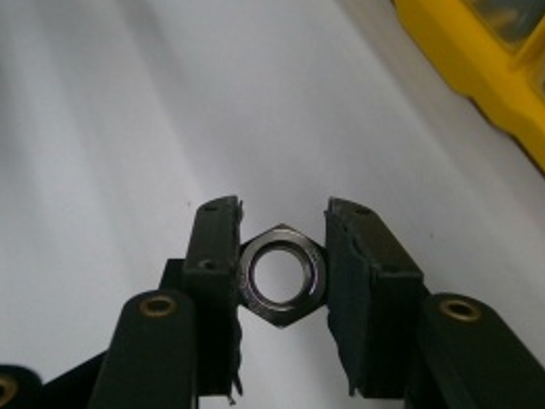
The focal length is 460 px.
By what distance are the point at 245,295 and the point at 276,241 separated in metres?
0.01

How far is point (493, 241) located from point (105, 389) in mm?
181

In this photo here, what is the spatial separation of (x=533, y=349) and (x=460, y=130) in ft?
0.32

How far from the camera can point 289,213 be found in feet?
0.66

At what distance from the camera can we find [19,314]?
18.6 cm

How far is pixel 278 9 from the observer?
0.793ft

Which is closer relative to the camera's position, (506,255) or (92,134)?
(506,255)

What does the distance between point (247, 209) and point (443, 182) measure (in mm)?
87

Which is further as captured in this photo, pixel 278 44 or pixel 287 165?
pixel 278 44

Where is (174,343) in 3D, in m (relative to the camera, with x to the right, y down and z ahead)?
(-0.013, 0.019, 0.060)

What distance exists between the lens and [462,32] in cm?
20.6

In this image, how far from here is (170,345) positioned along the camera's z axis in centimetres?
6.0

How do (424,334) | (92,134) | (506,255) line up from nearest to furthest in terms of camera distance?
(424,334), (506,255), (92,134)

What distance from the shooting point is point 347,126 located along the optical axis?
21.5 centimetres

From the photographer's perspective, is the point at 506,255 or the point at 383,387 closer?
the point at 383,387

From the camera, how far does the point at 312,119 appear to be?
0.712 ft

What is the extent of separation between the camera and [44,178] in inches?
8.22

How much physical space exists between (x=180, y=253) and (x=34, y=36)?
0.15 meters

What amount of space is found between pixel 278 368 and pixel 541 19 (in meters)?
0.16

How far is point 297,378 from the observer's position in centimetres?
17.6

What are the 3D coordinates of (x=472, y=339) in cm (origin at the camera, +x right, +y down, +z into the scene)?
(2.7, 1.8, 6.4)

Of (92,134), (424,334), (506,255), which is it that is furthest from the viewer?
(92,134)

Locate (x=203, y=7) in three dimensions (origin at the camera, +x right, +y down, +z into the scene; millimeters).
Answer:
(-38, -108, 244)
